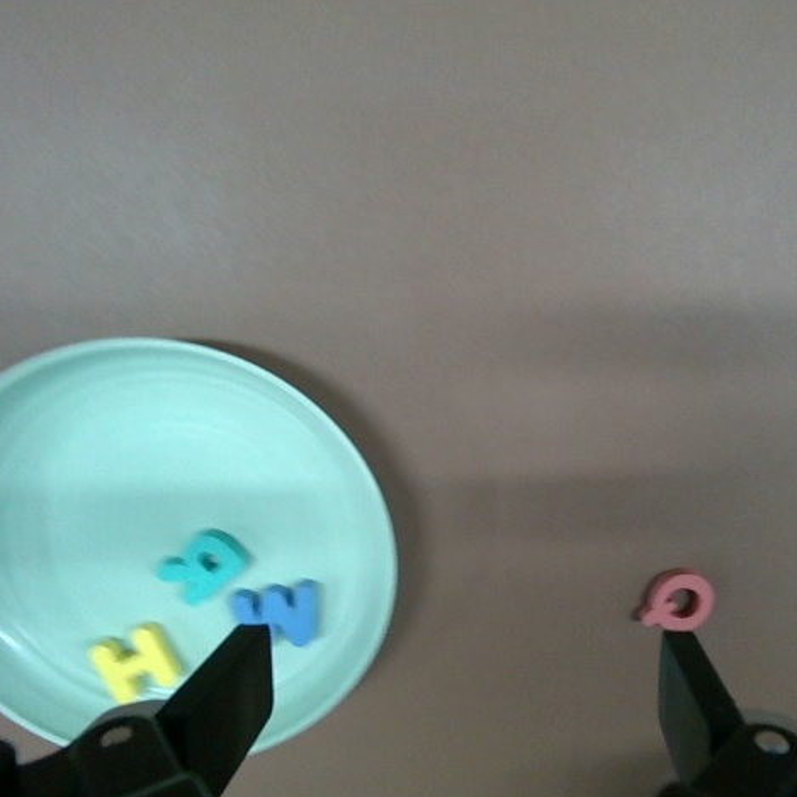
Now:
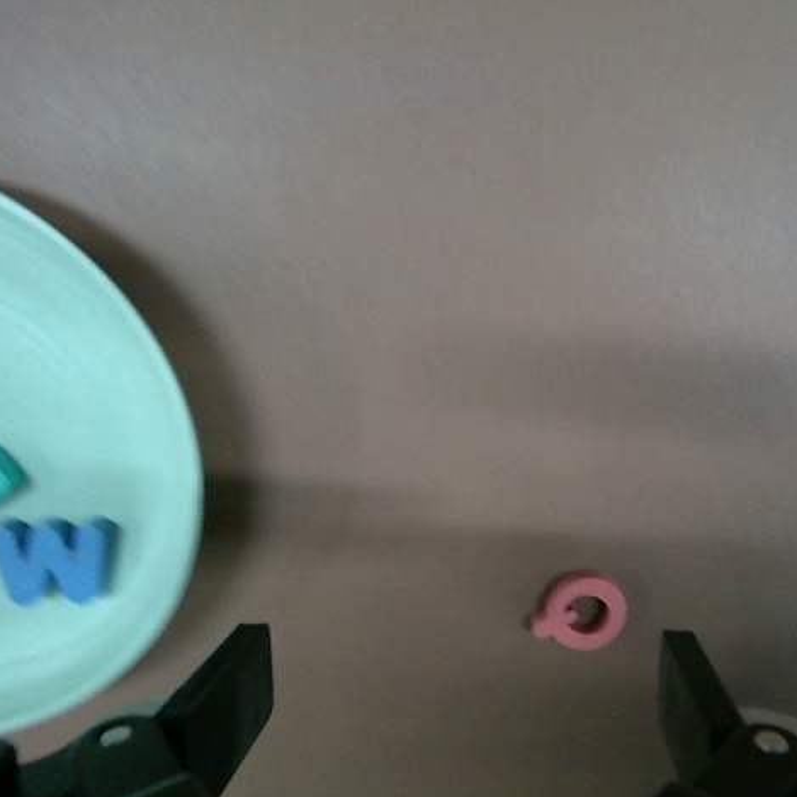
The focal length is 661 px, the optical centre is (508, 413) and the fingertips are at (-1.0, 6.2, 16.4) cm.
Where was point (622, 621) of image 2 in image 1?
[711, 602]
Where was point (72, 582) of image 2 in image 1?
[294, 630]
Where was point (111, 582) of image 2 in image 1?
[321, 626]
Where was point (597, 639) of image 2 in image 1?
[693, 621]
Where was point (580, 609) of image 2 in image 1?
[677, 600]
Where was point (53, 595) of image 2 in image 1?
[280, 642]
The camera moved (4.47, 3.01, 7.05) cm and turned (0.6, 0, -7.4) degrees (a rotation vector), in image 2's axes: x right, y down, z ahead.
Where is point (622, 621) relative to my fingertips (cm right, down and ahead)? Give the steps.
In image 1: (711, 602)
Lens distortion: small
Corrected for the turn = (711, 602) rotated by (-0.6, 0, 7.4) degrees = (685, 634)
Shift in x = 685 − 622 = 63 px
Pixels from centre = 685 − 508 = 177 px
Depth = (focal length × move right − pixels from centre × move ahead) ÷ shift = (661 × 4.47 − 177 × 7.05) ÷ 63 = (2954.67 − 1247.85) ÷ 63 = 1706.82 ÷ 63 = 27.1 cm
Right of the camera = (x − centre x) × depth ÷ focal length = (622 − 508) × 27.1 ÷ 661 = 4.7 cm
Down from the camera = (y − centre y) × depth ÷ focal length = (621 − 413) × 27.1 ÷ 661 = 8.5 cm
Offset = (right, down, depth) − fingertips = (4.7, 8.5, 27.1) − (-1.0, 6.2, 16.4) = (5.7, 2.3, 10.7) cm
Between the fingers? no
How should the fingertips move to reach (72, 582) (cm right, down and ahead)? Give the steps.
In image 1: (294, 630)
Lens distortion: small
Corrected for the turn = (294, 630) rotated by (-0.6, 0, 7.4) degrees = (267, 608)
Shift in x = 267 − 72 = 195 px
Pixels from centre = 267 − 508 = -241 px
Depth = (focal length × move right − pixels from centre × move ahead) ÷ shift = (661 × 4.47 − (-241) × 7.05) ÷ 195 = (2954.67 − (-1699.05)) ÷ 195 = 4653.72 ÷ 195 = 23.9 cm
Right of the camera ≈ -16.0 cm
Down from the camera ≈ 6.1 cm
Offset = (right, down, depth) − fingertips = (-16.0, 6.1, 23.9) − (-1.0, 6.2, 16.4) = (-15.0, -0.1, 7.5) cm
Between the fingers? no
